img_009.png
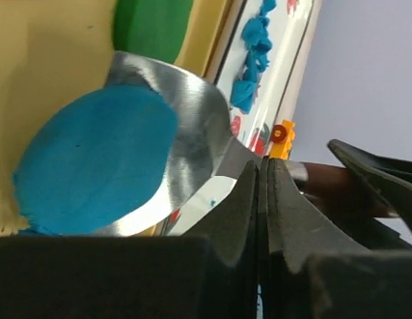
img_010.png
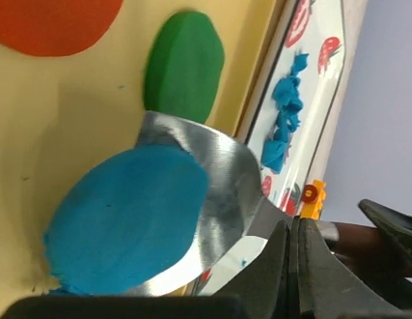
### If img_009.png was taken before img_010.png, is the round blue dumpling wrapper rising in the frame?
No

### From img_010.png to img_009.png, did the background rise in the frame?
Yes

